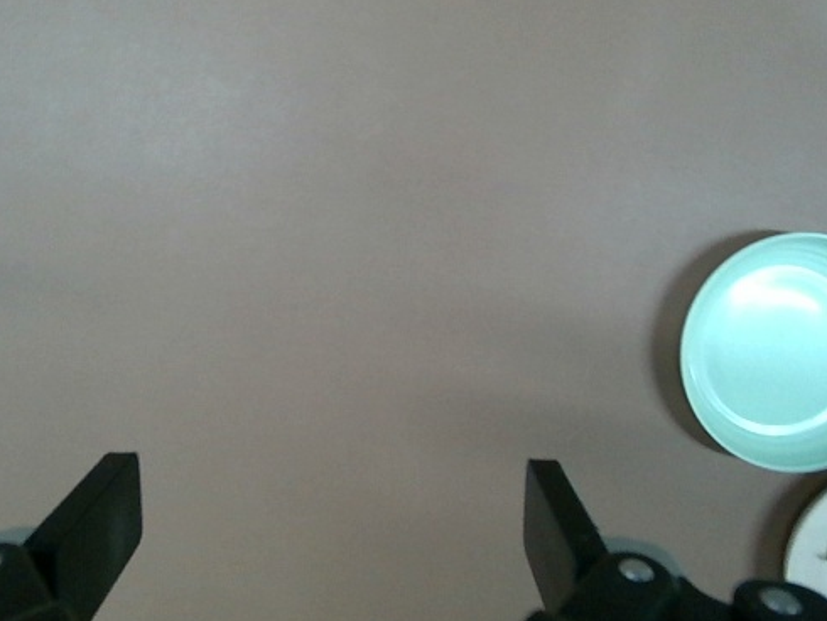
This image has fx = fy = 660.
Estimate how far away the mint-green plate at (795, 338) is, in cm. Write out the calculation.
Real size: about 19.8 cm
Edges: (794, 233), (794, 471)
Size in pixels = 471 - 233 = 238 px
Depth = focal length * real size / size in pixels = 660 * 19.8 / 238 = 54.9 cm
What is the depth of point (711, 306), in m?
0.542
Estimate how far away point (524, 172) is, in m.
0.544
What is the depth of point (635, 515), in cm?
56.3
